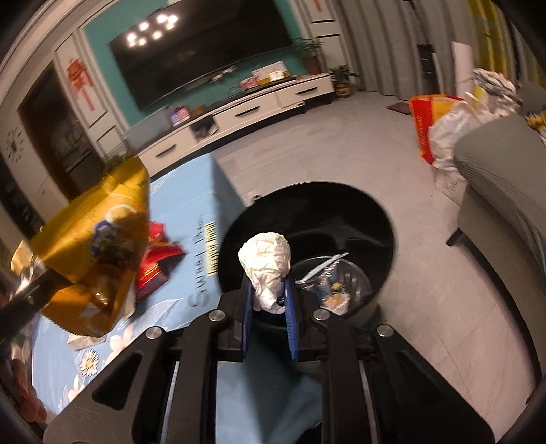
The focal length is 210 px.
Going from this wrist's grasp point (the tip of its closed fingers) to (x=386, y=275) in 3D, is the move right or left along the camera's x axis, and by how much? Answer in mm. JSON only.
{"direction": "right", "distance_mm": 112}

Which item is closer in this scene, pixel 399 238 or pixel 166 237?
pixel 166 237

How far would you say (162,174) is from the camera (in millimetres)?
1827

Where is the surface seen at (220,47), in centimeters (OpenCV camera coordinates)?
(-47.0, -165.6, 143.9)

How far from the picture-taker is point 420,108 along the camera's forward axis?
718 mm

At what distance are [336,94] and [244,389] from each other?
8.112ft

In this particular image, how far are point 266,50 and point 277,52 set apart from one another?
14.2 cm

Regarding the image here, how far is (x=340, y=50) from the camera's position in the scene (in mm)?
1690

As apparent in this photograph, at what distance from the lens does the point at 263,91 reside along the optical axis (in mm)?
1634

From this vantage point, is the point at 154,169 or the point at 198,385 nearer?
the point at 198,385

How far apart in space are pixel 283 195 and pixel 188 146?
5.715 ft

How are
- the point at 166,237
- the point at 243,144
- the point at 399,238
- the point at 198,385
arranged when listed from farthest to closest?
the point at 243,144 → the point at 399,238 → the point at 166,237 → the point at 198,385

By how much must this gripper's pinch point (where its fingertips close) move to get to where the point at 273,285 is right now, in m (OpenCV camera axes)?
(0.001, -0.005, -0.027)

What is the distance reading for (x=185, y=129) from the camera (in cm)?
164.3

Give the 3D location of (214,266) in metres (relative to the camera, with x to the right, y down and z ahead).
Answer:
(-0.074, 0.059, 0.268)

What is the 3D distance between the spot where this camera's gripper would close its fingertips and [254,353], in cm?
12.5

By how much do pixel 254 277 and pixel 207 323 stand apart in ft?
0.123

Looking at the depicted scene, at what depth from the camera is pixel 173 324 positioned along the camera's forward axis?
0.219 metres

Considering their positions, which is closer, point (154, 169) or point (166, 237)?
point (166, 237)

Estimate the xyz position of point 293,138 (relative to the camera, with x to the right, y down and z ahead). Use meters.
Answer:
(0.176, -0.627, 1.496)

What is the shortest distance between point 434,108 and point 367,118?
2.715 feet

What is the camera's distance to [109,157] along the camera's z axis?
1771mm

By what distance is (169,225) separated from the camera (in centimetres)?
38.1

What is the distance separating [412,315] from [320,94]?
6.612 ft

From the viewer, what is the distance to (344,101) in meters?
1.832

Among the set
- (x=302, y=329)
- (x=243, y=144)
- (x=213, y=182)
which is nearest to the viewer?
(x=302, y=329)

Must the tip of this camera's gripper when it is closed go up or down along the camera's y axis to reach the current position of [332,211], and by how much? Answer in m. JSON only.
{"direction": "up", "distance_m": 0.052}
